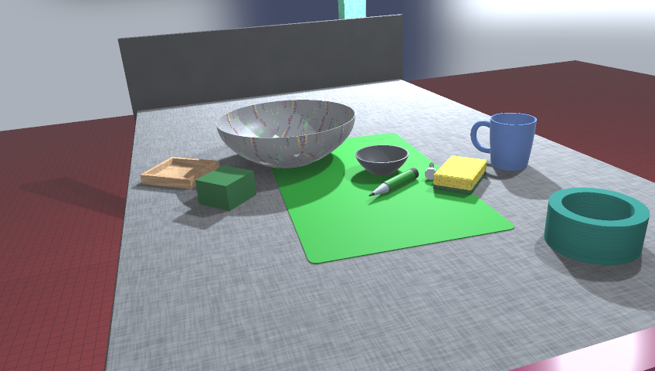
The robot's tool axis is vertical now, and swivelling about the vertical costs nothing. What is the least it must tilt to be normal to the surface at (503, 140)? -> 86°
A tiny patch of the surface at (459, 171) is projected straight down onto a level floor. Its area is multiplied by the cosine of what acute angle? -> 0°
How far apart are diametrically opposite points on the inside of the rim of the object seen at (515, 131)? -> 68 mm
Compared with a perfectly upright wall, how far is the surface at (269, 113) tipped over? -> 22°
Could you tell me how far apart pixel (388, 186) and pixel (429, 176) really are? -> 85 mm
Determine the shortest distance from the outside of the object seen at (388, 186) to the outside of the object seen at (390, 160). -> 15 mm
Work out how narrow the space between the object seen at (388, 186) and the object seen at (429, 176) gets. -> 9 mm
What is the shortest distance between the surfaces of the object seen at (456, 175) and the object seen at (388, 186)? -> 32 mm
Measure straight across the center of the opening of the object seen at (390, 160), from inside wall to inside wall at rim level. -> 84 mm
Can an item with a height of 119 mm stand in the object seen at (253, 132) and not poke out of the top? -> no
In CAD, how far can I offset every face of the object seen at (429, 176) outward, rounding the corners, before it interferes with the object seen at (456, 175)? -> 5 mm
